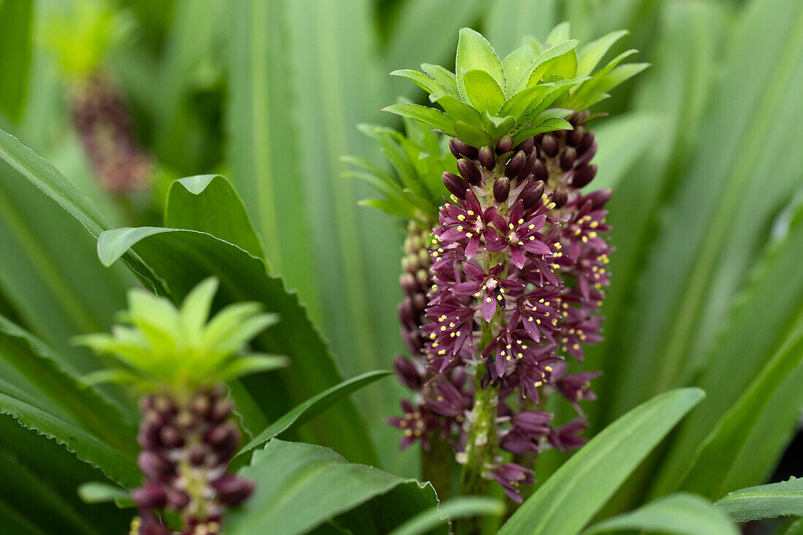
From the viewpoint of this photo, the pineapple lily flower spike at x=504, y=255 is 36 cm away.
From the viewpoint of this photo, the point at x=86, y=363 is 50 cm away.
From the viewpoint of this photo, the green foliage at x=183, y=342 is 28 cm away.
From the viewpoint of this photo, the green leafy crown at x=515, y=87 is 35 cm away.
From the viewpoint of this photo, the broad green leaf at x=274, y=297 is 39 cm away.
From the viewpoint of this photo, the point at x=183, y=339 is 28 cm away.
